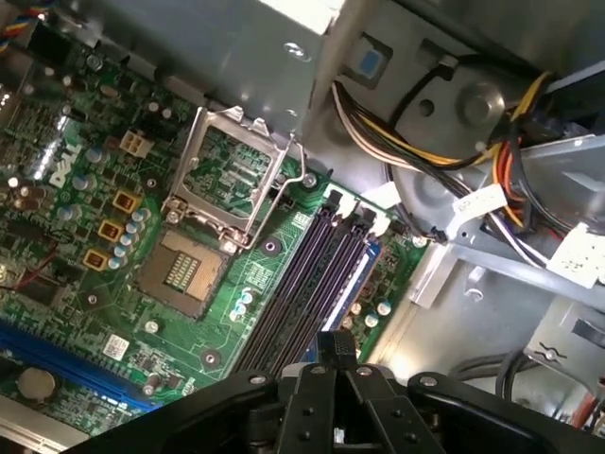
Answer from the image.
The spot at pixel (x=418, y=298) appears at a camera distance of 225mm.
The estimated depth of the spot at pixel (x=3, y=107) from the camera is 200mm.
The range from the camera to the spot at pixel (x=83, y=310) is 213mm.
Comparing the spot at pixel (x=283, y=137) and the spot at pixel (x=387, y=331), the smaller distance from the camera belongs to the spot at pixel (x=283, y=137).
The range from the camera to the spot at pixel (x=156, y=366) is 218mm.
The direct distance between the spot at pixel (x=514, y=122) and the spot at pixel (x=83, y=310) works out to 241mm.
Seen from the camera, the spot at pixel (x=514, y=122) lies at a depth of 156mm.
The estimated distance from the spot at pixel (x=283, y=137) to the spot at pixel (x=3, y=107) is 155mm.
